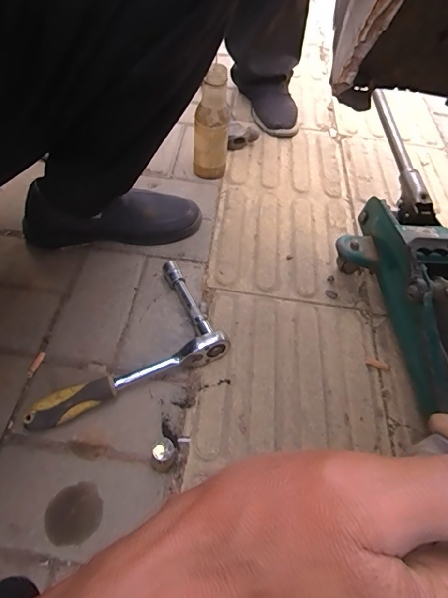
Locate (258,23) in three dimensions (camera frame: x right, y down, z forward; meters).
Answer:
(0.070, -0.560, 0.750)

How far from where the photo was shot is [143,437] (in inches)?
18.00

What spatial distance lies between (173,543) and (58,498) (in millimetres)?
351

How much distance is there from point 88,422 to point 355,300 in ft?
1.355

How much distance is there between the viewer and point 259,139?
0.834 meters

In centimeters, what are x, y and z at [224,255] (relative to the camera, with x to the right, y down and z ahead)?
(0.1, -7.2, 63.0)

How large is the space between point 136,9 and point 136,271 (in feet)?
1.165

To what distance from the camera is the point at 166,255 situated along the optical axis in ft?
2.035

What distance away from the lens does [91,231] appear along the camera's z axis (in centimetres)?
58.5

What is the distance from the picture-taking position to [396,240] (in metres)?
0.537

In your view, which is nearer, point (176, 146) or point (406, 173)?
point (406, 173)

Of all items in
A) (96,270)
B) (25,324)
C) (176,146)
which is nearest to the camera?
(25,324)

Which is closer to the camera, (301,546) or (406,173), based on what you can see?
(301,546)

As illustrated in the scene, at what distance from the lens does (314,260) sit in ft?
2.124

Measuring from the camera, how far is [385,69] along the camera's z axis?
341 mm

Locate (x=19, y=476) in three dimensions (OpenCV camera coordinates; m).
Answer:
(-0.219, 0.188, 0.419)

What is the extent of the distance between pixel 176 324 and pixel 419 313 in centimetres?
30.5

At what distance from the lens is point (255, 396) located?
0.499 metres

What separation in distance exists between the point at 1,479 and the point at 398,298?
1.698ft

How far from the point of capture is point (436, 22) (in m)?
0.285

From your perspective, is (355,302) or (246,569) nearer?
(246,569)

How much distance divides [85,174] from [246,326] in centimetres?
30.9

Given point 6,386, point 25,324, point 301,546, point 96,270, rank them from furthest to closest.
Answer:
1. point 96,270
2. point 25,324
3. point 6,386
4. point 301,546
